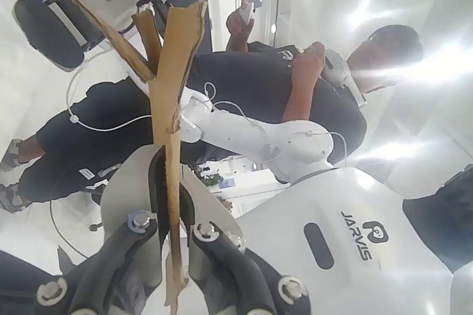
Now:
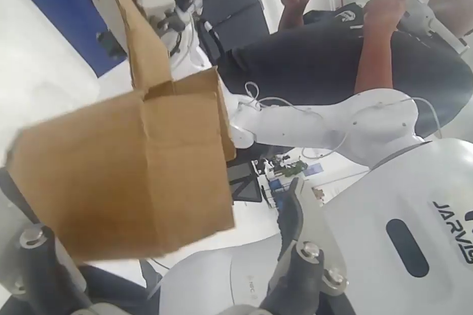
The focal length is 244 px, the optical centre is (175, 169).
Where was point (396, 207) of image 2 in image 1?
[313, 214]
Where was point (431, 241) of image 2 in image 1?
[337, 241]
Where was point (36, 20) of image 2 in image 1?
out of view
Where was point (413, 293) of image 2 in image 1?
[321, 282]
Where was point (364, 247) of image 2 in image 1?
[286, 244]
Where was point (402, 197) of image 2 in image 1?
[318, 206]
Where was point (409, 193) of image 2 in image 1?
[323, 204]
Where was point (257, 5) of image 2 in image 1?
[205, 23]
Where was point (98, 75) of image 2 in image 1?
hidden
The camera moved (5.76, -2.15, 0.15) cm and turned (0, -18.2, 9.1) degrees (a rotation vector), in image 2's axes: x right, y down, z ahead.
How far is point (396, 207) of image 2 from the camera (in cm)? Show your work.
Same point in image 1: (313, 214)
Lens distortion: too large to triangulate
Estimated depth ≈ 29.3 cm
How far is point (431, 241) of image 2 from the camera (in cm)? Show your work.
Same point in image 1: (337, 241)
Lens distortion: too large to triangulate
Estimated depth ≈ 24.9 cm
